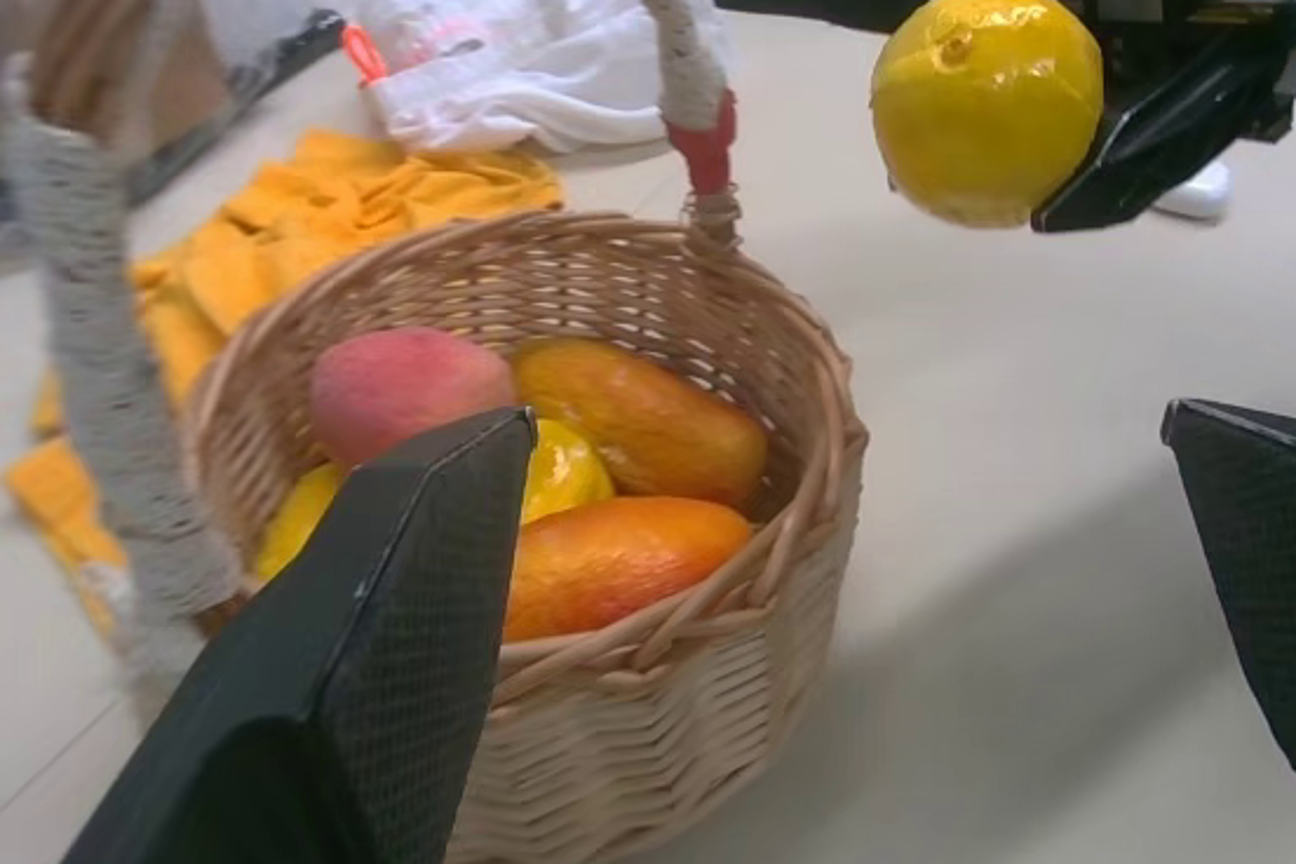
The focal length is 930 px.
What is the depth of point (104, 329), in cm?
16.1
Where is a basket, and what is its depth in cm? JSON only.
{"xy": [630, 726], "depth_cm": 22.1}
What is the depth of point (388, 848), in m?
0.06
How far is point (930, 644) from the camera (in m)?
0.32
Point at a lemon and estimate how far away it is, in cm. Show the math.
Position in the image: (989, 76)
Opposite edges: (899, 187), (1072, 14)
Span in pixels = √((1072 - 899)² + (187 - 14)²) = 245 px
Real span ≈ 5.3 cm
Distance = focal length × real span / span in pixels = 930 × 5.3 / 245 = 20.1 cm
